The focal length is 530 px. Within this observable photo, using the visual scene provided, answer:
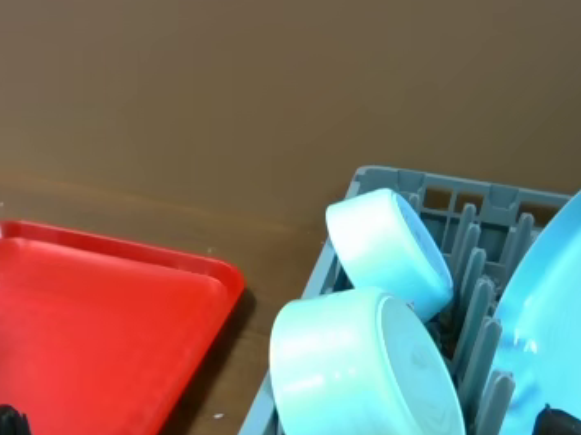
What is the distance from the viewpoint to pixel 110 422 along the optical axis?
0.331 meters

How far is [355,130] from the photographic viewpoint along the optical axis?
599mm

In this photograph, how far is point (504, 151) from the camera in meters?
0.566

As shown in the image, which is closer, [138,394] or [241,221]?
[138,394]

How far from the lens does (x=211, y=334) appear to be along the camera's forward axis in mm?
413

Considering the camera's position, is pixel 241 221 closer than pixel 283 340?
No

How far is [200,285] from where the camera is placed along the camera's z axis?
499mm

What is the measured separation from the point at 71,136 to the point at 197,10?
0.246 metres

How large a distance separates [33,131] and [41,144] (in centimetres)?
2.0

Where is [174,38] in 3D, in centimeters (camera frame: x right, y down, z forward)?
(-13.4, -20.6, 61.7)

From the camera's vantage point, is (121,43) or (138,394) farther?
(121,43)

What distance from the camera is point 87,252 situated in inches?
21.09

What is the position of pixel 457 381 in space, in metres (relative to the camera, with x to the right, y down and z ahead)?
(0.122, 0.120, 0.384)

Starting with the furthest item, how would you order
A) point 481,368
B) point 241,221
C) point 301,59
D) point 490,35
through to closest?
point 241,221
point 301,59
point 490,35
point 481,368

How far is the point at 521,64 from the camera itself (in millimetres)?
535

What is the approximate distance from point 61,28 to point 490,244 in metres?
0.562

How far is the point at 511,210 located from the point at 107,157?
0.497m

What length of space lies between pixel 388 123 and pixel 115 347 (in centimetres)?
36.6

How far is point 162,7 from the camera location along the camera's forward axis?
60.8 centimetres

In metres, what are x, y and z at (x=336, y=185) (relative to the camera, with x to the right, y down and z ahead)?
(0.053, -0.037, 0.627)

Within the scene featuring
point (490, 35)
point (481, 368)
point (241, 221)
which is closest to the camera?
point (481, 368)

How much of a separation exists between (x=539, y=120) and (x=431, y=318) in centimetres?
27.9

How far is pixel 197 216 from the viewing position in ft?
2.155
